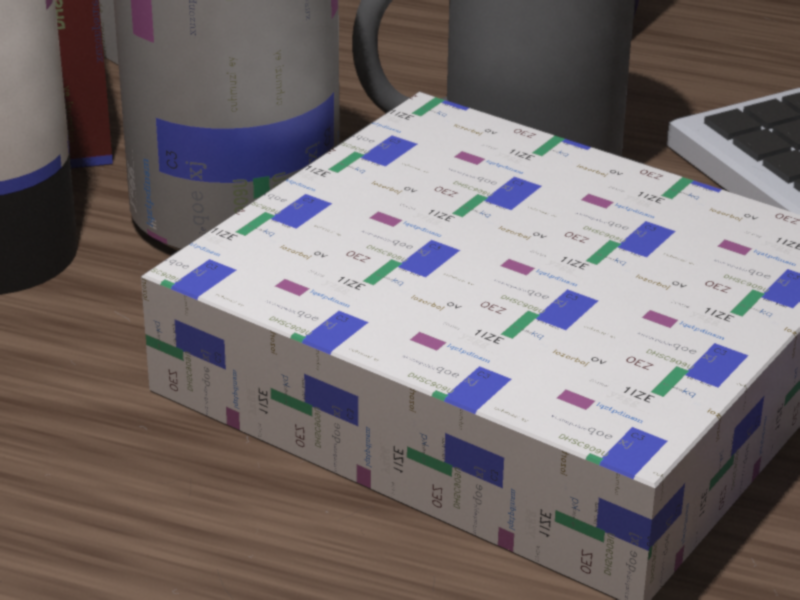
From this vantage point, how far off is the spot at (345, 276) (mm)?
603 millimetres.
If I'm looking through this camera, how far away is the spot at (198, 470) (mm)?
593 millimetres.
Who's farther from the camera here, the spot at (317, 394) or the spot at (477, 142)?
The spot at (477, 142).
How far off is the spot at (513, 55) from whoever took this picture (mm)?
698 millimetres.
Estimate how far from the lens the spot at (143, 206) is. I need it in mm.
694 millimetres.
